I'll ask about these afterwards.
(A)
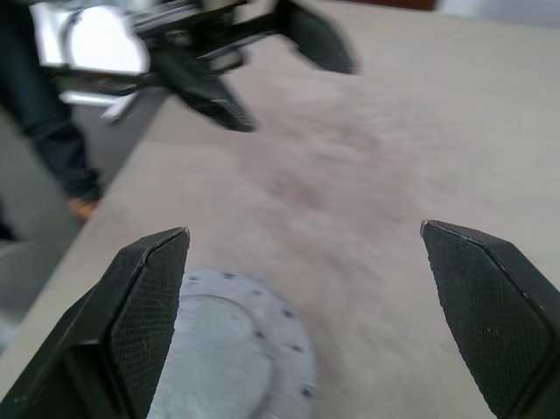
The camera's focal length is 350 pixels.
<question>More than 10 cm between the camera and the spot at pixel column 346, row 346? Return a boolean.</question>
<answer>True</answer>
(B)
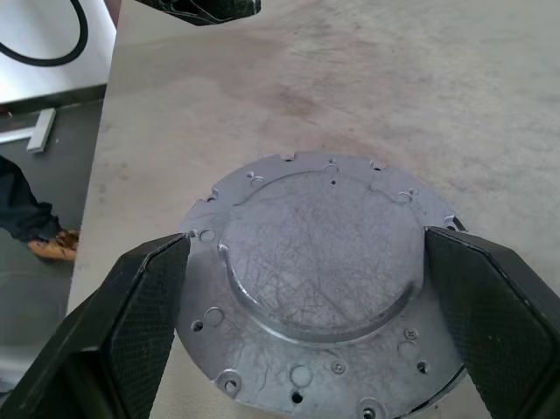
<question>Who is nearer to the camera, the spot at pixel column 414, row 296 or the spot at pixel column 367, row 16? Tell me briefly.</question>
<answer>the spot at pixel column 414, row 296</answer>
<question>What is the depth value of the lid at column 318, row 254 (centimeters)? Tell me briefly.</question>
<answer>That's 9.5 cm.</answer>
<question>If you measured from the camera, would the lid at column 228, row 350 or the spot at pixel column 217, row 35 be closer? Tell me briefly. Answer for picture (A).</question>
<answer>Pretty sure it's the lid at column 228, row 350.</answer>
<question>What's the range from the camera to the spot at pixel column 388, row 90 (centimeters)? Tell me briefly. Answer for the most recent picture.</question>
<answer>It's roughly 20.4 cm from the lens.</answer>
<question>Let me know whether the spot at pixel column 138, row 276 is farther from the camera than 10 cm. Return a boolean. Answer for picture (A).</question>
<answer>False</answer>
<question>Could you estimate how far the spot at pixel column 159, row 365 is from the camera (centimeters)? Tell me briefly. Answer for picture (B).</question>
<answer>Depth: 7.7 cm.</answer>
